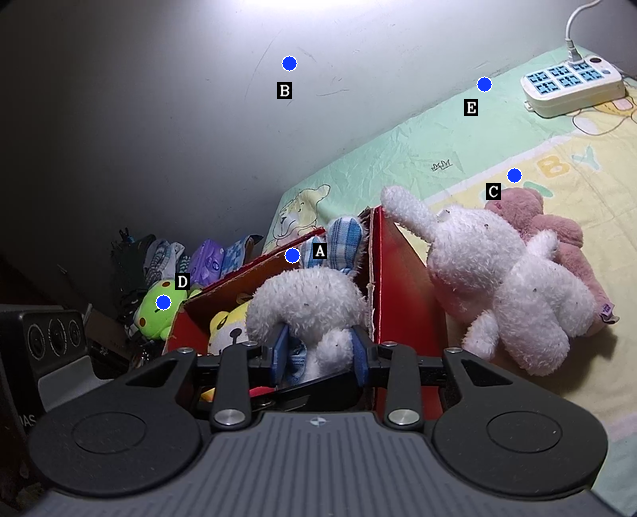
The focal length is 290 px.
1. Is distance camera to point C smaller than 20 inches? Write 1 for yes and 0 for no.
1
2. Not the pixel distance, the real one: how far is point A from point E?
Roughly 19 inches.
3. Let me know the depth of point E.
Point E sits about 16 inches away.
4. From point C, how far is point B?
The distance is about 17 inches.
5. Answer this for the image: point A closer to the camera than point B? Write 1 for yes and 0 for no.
1
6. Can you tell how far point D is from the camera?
It's 21 inches away.
